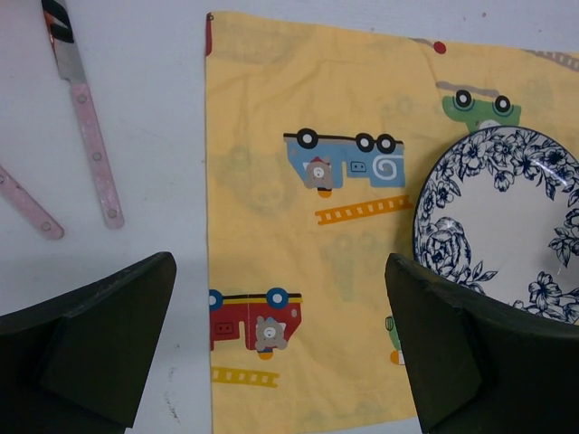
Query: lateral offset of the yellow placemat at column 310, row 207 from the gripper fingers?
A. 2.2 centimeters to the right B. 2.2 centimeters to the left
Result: A
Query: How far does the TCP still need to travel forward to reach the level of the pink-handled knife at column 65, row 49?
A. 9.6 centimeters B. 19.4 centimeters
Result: B
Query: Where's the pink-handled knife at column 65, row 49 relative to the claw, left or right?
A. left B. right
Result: A
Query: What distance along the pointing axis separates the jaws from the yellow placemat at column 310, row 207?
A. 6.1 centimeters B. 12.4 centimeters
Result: B
